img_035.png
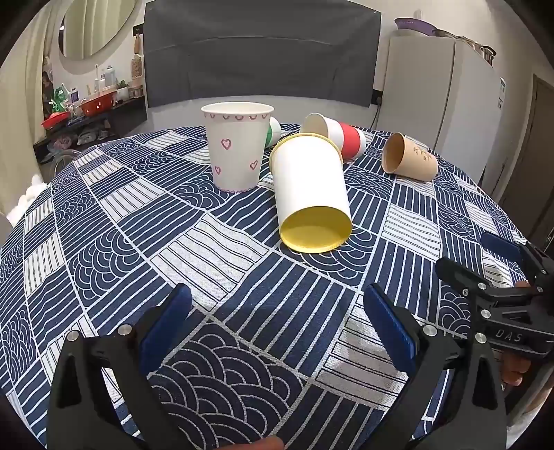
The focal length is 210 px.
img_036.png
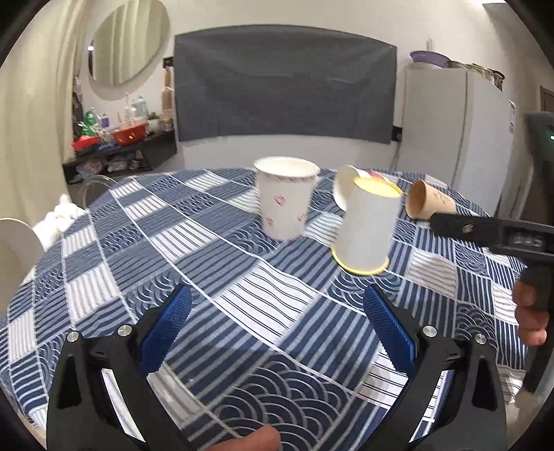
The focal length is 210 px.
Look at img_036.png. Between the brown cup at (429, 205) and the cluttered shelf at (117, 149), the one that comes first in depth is the brown cup.
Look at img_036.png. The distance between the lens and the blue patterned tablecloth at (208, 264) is 227 mm.
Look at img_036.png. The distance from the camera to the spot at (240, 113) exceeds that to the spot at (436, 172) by 174 mm.
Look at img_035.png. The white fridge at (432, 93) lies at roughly 565 mm from the camera.
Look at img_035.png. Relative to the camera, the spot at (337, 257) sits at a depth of 167 mm.
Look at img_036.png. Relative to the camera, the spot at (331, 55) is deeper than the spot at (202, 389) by 655 mm.
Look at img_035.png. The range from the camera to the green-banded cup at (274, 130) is 299 mm.
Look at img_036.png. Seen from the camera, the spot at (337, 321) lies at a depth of 168 mm.
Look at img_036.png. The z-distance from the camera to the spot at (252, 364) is 134 mm.
